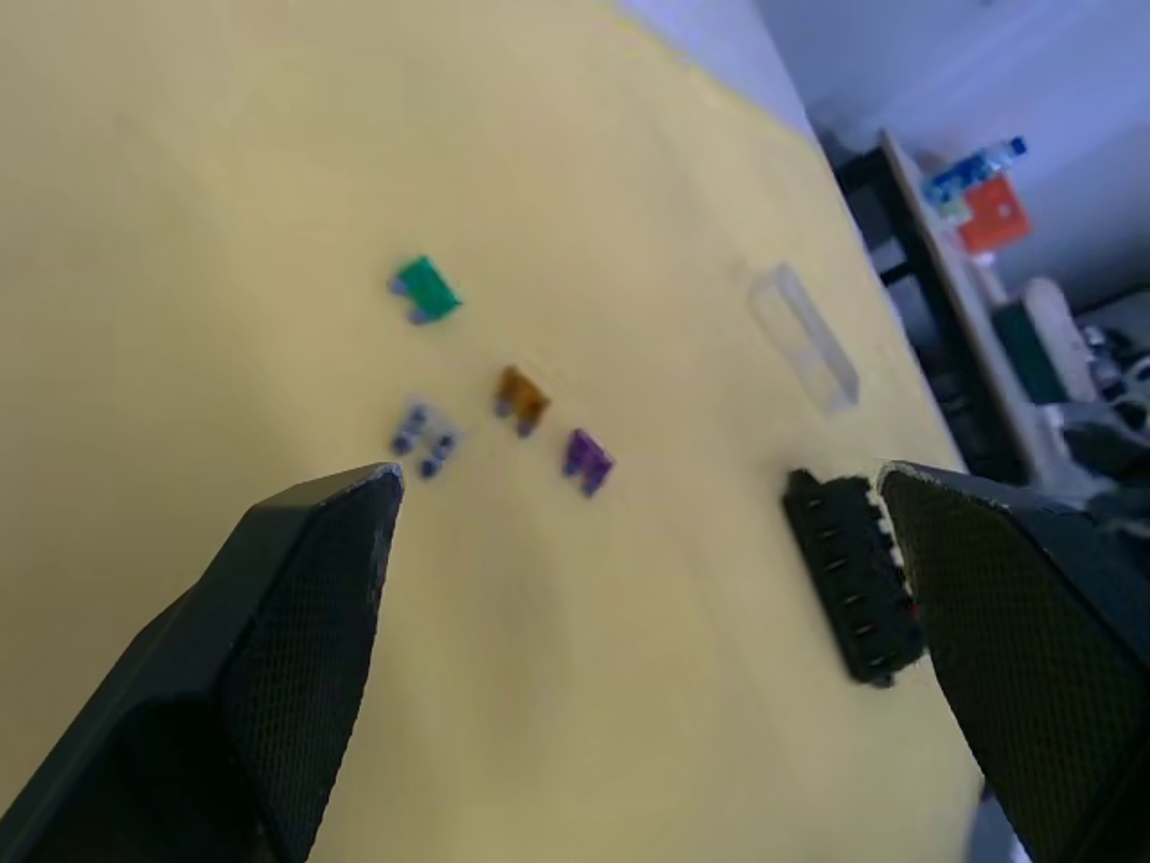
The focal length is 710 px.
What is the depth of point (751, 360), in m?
0.38
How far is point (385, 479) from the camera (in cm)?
9.4
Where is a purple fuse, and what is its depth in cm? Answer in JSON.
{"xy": [588, 459], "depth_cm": 23.7}
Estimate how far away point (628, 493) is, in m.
0.25
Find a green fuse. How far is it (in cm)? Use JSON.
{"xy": [421, 283], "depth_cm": 20.9}
